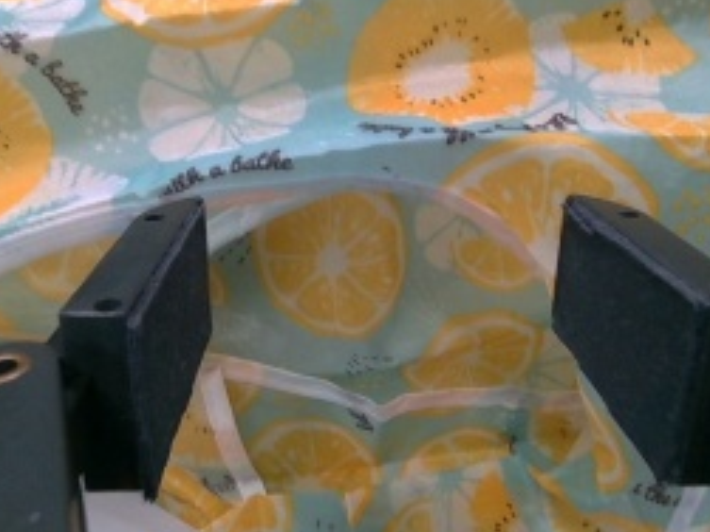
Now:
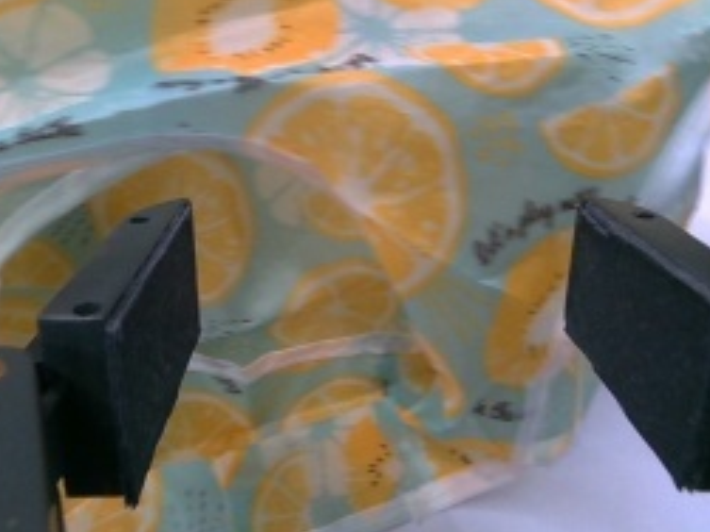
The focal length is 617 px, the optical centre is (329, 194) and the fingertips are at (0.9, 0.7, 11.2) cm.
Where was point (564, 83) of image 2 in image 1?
out of view
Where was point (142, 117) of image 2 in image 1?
[349, 157]
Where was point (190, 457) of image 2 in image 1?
[314, 485]
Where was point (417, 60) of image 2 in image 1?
[621, 127]
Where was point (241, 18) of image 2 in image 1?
[439, 66]
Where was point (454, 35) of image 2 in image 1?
[654, 102]
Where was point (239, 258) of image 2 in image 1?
[389, 296]
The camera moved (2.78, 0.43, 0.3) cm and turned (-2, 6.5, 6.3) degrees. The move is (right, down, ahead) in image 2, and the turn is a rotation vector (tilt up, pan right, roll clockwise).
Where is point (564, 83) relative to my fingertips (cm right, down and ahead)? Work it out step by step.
Match in image 1: out of view, so can't triangulate
Estimated depth ≈ 14.4 cm
Right of the camera = (x - centre x) * depth / focal length = (564 - 329) * 14.4 / 617 = 5.5 cm
Down from the camera = (y - centre y) * depth / focal length = (83 - 194) * 14.4 / 617 = -2.6 cm
From the fingertips = (right, down, depth) - fingertips = (5.5, -2.6, 14.4) - (0.9, 0.7, 11.2) = (4.6, -3.3, 3.2) cm
Between the fingers? no
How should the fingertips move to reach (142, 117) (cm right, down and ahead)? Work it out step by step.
Match in image 1: (349, 157)
Lens distortion: small
With the camera's turn undone = (349, 157) rotated by (2, -6.5, -6.3) degrees = (274, 137)
Parallax in x = 274 - 142 = 132 px
Pixels from centre = 274 - 329 = -55 px
Depth = (focal length * move right - pixels from centre * move ahead) / parallax = (617 * 2.78 - (-55) * 0.3) / 132 = (1715.26 - (-16.5)) / 132 = 1731.76 / 132 = 13.1 cm
Right of the camera = (x - centre x) * depth / focal length = (142 - 329) * 13.1 / 617 = -4.0 cm
Down from the camera = (y - centre y) * depth / focal length = (117 - 194) * 13.1 / 617 = -1.6 cm
From the fingertips = (right, down, depth) - fingertips = (-4.0, -1.6, 13.1) - (0.9, 0.7, 11.2) = (-4.9, -2.3, 1.9) cm
Between the fingers? no
